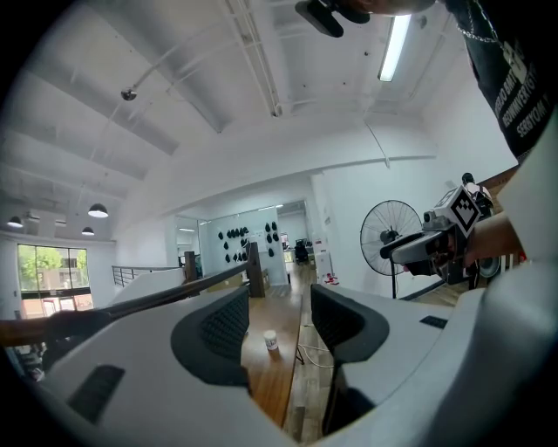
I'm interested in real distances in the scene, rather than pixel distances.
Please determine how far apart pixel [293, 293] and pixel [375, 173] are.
9.4 ft
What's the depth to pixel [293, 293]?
9.2 ft
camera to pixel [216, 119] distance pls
6.6 ft
